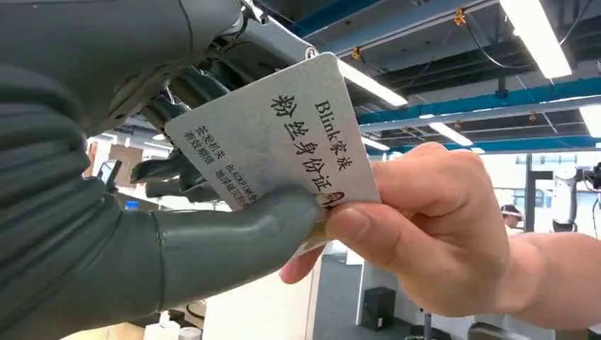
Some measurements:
1. When you look at this photo, can you tell me which of the two, point (397, 295) or point (281, 305), is positioned farther away from the camera that took it?
1. point (281, 305)
2. point (397, 295)
2
2. What's the distance from my viewpoint to point (291, 317)?
1. 0.50 m
2. 0.24 m
1
3. Along the viewing direction, how far away is point (368, 292)?
1. 2.54 m
2. 5.32 m
1
4. Give me the direct distance from point (368, 292) to point (291, 317).
1. 2.24 m
2. 1.24 m
1
5. What is the direct line distance between point (397, 295) and point (281, 305)?
1. 1.22 m
2. 2.44 m
3. 0.61 m
4. 0.31 m
2
